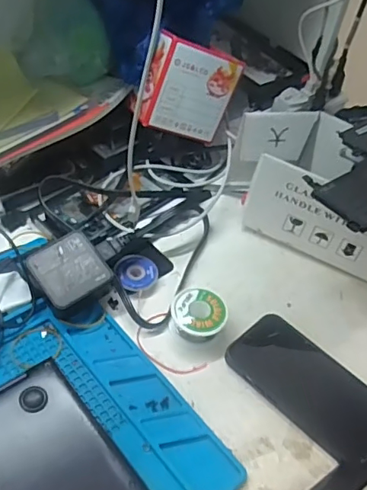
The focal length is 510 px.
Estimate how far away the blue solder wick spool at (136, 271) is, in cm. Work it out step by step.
Edge pixels: (114, 272), (158, 272)
Physical span ≈ 4.6 cm
Span in pixels = 158 - 114 = 44 px
Distance = focal length * physical span / span in pixels = 510 * 4.6 / 44 = 53.3 cm
